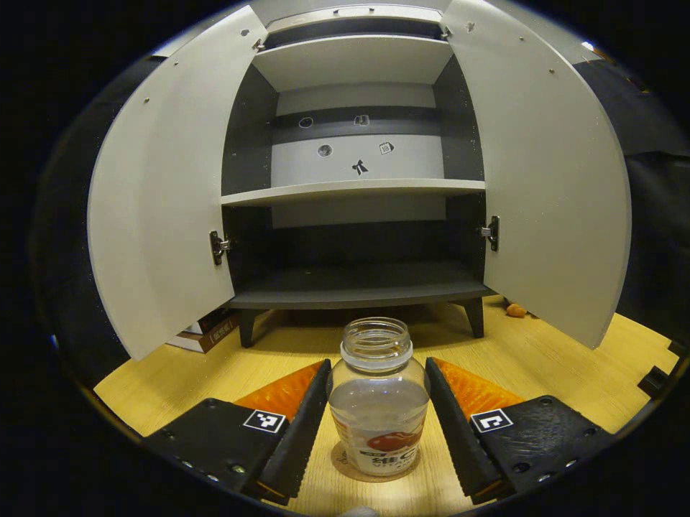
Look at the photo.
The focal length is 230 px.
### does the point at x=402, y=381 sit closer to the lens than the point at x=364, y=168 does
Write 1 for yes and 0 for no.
1

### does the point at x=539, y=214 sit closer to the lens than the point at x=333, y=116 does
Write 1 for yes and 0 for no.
1

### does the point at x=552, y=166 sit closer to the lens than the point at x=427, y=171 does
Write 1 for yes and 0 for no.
1

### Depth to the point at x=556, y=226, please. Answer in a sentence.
It's roughly 15.5 cm from the lens.

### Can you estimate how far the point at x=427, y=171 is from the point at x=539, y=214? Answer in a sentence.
My estimate is 42.0 cm.

